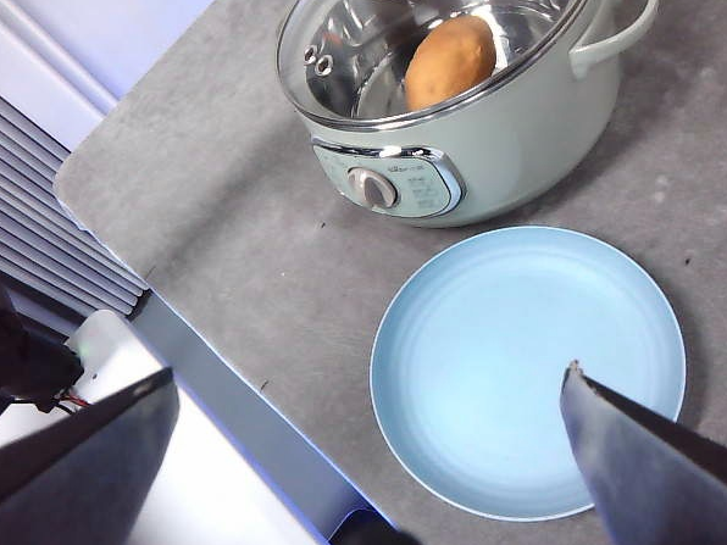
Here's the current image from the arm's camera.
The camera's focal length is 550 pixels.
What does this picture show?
It shows a robot gripper's view of a grey table holding a pale green electric pot with a potato-like item inside and an empty light blue plate.
Does the plate at (527, 371) sit beyond the 24 cm mark from the camera? Yes or no?
yes
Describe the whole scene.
A pale green electric cooking pot with a control knob sits on a grey tabletop, with an orange-brown, potato-like object inside it. An empty light blue round plate lies in front of the pot. Two dark gripper fingers reach in from the lower edges, and a white surface and some ridged panelling are visible off to the left.
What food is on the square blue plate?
The blue plate is round, not square, and there is no food on it.
